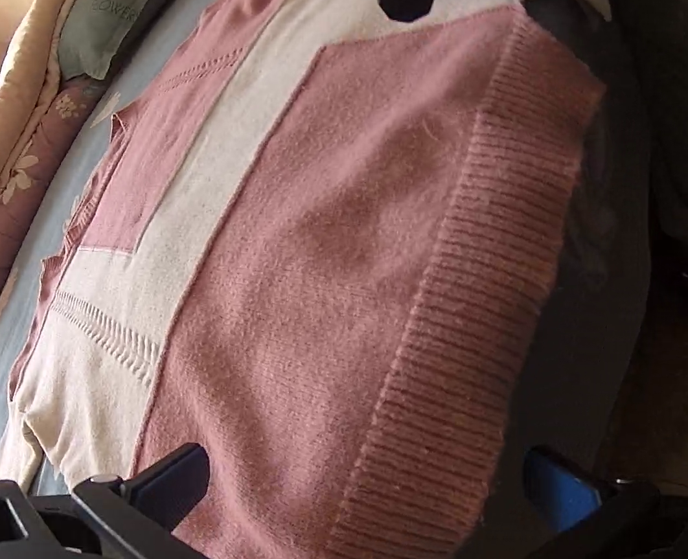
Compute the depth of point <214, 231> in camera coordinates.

About 0.229 metres from the camera.

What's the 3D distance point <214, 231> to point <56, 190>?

Close to 0.699 metres.

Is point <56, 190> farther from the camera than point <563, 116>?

yes

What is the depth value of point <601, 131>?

The depth is 0.155 metres.

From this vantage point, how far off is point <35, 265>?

Around 0.597 metres.

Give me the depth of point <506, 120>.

Estimated at 0.151 metres.

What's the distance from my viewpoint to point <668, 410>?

It's 0.452 metres away.

